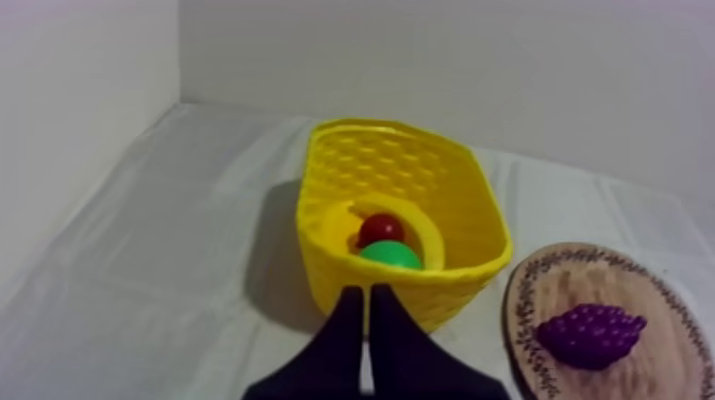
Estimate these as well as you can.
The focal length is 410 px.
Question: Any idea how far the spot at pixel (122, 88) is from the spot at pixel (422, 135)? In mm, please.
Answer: Approximately 417 millimetres.

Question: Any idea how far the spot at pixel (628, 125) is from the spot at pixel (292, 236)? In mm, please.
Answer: Approximately 635 millimetres.

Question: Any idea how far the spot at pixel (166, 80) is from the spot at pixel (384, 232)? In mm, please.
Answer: Approximately 478 millimetres.

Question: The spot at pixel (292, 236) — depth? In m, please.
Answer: Approximately 0.458 metres.

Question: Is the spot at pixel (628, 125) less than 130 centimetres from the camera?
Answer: Yes.

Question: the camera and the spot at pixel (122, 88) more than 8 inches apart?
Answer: Yes.

